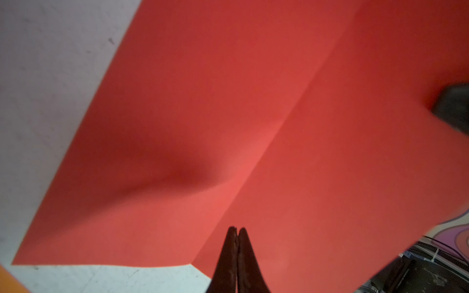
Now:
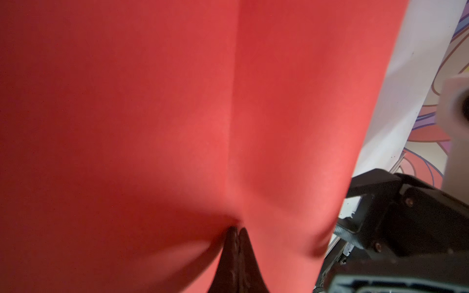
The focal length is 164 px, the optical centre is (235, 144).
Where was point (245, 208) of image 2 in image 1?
[221, 199]
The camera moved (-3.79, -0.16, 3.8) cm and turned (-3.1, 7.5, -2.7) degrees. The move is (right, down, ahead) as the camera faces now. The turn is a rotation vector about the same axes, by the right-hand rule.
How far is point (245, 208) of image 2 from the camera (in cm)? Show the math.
In image 1: (221, 199)
Lens distortion: small
Without the rotation = (221, 199) rotated by (3.1, -7.5, 2.7) degrees = (197, 189)
Shift in x = 197 − 245 = -48 px
Pixels from centre = 197 − 235 = -38 px
Depth = (focal length × move right − pixels from centre × move ahead) / shift = (164 × (-3.79) − (-38) × 3.8) / (-48) = (-621.56 − (-144.4)) / (-48) = -477.16 / (-48) = 9.9 cm
